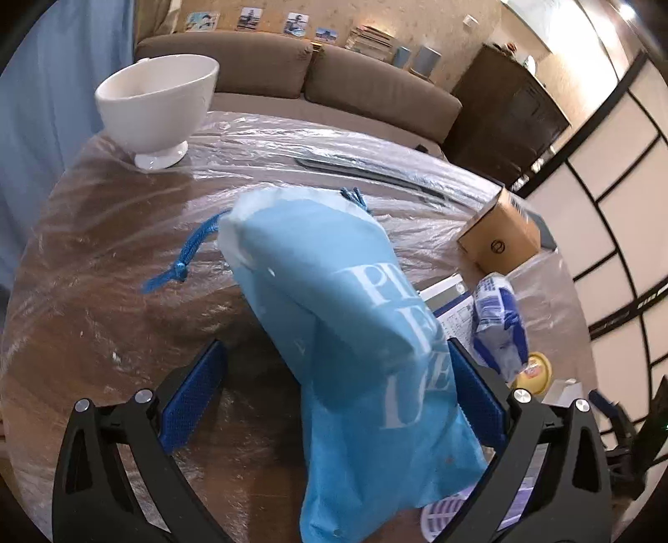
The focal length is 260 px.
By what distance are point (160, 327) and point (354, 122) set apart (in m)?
1.287

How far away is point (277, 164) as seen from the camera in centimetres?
18.1

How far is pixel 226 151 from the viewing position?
0.559ft

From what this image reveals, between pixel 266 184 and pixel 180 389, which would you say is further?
pixel 266 184

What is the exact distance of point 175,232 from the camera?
0.125 metres

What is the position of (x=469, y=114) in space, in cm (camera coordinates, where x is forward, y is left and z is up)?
(117.9, -84.0, 97.3)

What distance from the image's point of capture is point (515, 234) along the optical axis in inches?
6.10

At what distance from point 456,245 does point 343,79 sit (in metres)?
1.234

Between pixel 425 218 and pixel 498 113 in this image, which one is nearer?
pixel 425 218

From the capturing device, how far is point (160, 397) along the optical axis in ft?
0.205

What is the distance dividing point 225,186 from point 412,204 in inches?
6.08

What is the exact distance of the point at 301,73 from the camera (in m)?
0.961

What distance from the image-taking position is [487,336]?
4.82 inches

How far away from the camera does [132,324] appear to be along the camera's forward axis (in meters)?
0.095

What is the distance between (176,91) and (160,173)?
69 millimetres

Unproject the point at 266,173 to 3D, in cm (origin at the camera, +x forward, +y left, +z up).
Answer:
(17.4, 4.8, 7.3)

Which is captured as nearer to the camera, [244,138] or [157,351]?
[157,351]
